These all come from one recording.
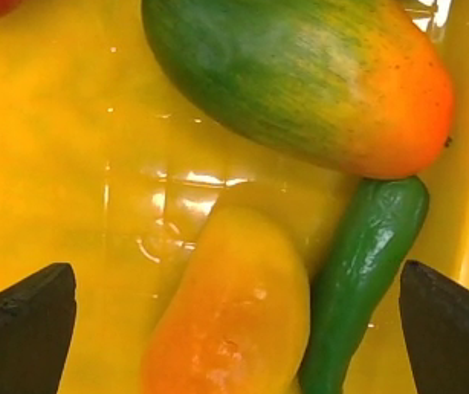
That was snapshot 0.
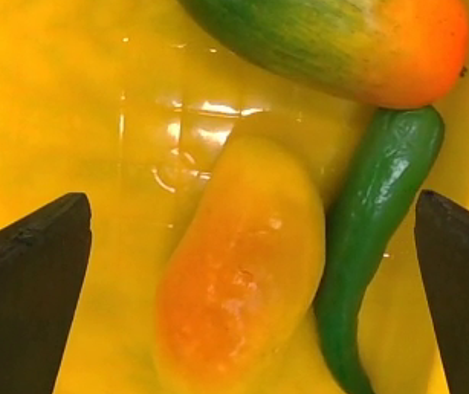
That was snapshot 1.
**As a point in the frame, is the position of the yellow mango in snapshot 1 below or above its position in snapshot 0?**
above

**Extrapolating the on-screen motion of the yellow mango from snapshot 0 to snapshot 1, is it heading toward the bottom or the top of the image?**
the top

